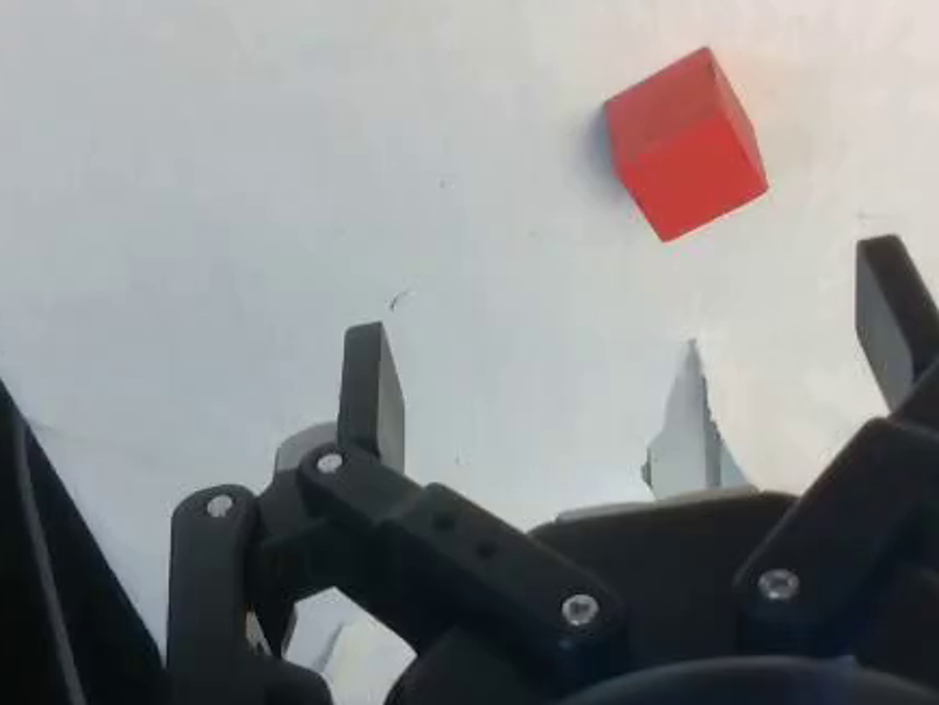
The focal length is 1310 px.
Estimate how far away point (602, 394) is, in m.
0.72
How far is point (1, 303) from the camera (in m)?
0.68
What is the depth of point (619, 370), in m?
0.70
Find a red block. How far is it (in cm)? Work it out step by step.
Pixel: (686, 143)
Endpoints: (645, 80), (720, 216)
Size in the image = sqrt((720 - 645)^2 + (216 - 80)^2) = 155 px
Real size ≈ 6.7 cm
Distance = focal length * real size / size in the image = 1310 * 6.7 / 155 = 56.6 cm
